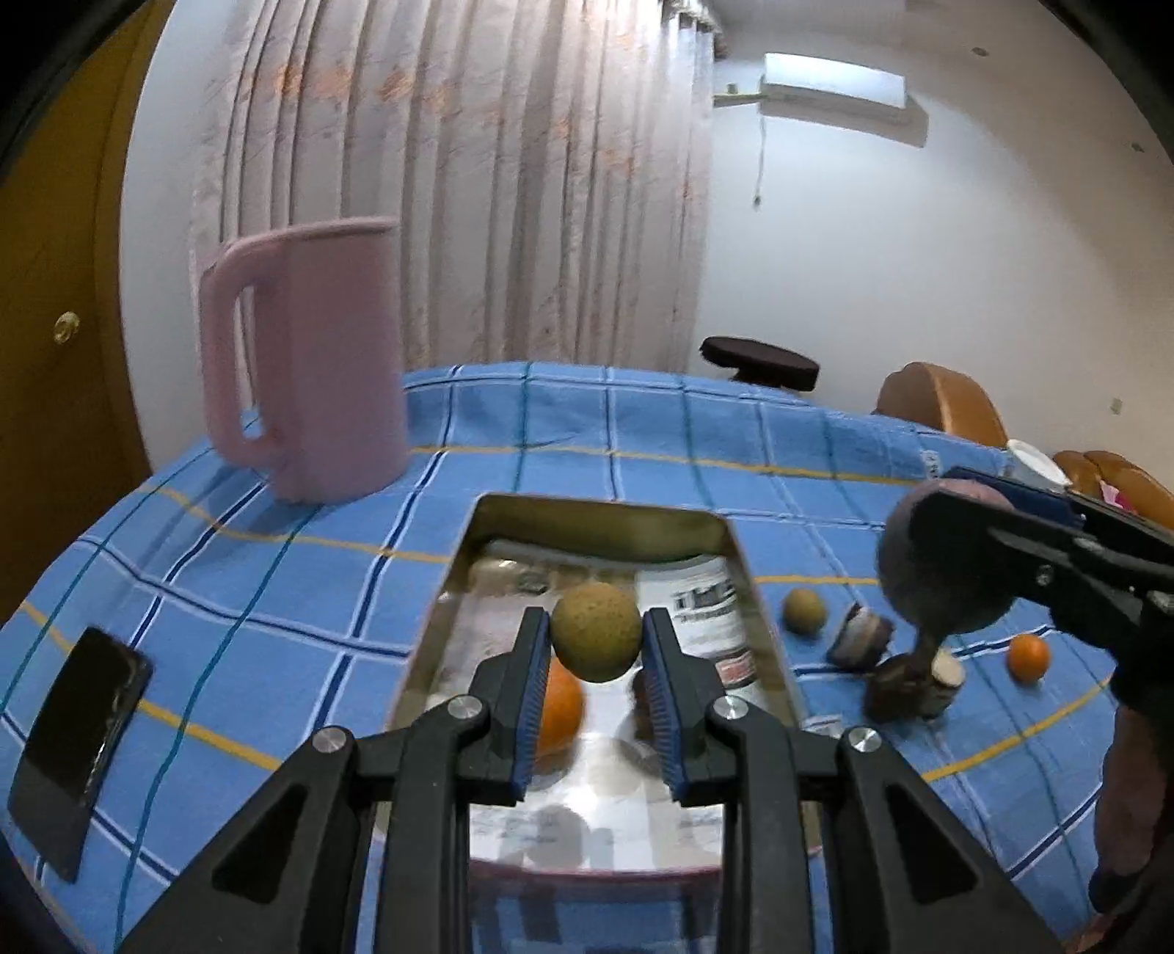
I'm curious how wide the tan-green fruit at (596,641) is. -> Approximately 2.3 centimeters.
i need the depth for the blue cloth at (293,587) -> Approximately 22.7 centimeters.
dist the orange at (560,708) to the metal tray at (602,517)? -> Approximately 13.0 centimeters.
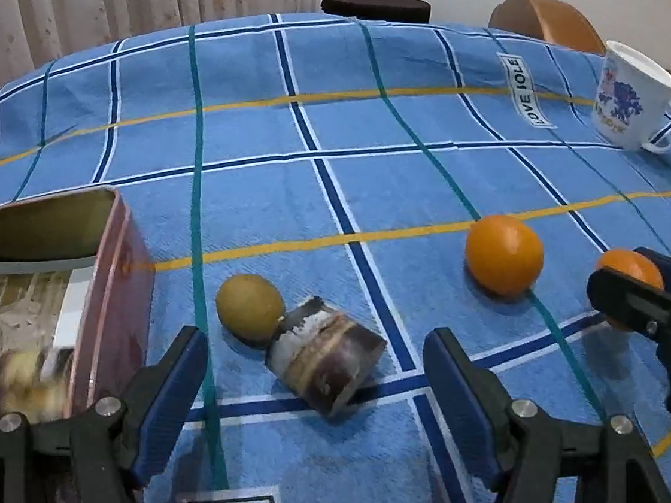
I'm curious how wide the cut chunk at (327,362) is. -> Approximately 3.3 centimeters.
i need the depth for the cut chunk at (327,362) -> Approximately 10.8 centimeters.
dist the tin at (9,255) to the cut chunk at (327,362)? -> Approximately 18.9 centimeters.
